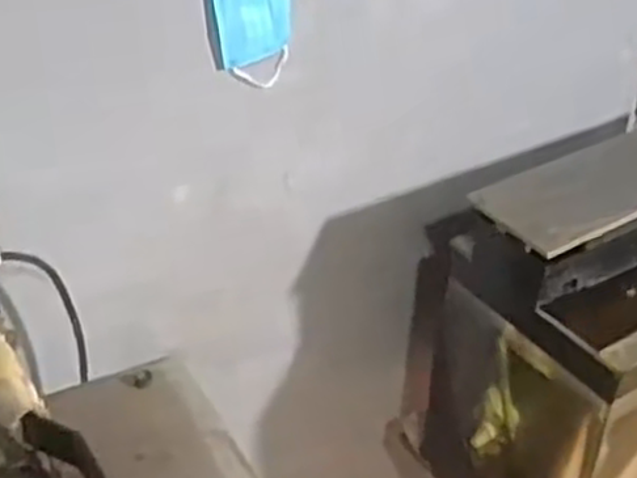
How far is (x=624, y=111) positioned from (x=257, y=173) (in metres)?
0.78

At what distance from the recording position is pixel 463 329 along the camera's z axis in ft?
4.16

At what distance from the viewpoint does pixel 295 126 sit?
116.5 centimetres

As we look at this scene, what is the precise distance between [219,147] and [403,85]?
0.30 m

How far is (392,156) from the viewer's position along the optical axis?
131.1cm

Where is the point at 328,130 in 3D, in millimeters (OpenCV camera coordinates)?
(14, -146, 1197)

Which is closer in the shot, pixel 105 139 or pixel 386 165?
pixel 105 139

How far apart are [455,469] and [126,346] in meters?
0.56

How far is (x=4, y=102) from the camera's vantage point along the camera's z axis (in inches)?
37.08

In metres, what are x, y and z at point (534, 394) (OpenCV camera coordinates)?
(0.291, 0.211, 1.189)

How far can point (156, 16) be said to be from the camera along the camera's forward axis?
1.00 metres

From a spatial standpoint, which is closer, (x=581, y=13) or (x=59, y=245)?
(x=59, y=245)

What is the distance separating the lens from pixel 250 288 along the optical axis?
122.3 cm

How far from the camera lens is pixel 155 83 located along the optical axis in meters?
1.04

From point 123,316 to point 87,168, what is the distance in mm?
201

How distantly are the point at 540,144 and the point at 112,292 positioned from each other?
0.85 m

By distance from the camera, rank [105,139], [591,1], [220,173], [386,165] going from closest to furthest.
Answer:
[105,139], [220,173], [386,165], [591,1]

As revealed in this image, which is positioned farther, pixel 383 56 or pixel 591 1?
pixel 591 1

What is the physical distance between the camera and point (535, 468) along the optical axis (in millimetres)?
1230

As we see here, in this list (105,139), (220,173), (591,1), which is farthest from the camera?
(591,1)

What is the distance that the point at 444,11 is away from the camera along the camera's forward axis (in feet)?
4.08

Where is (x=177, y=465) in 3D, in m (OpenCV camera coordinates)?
(-0.113, 0.184, 0.738)

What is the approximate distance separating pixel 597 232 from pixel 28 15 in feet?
2.19
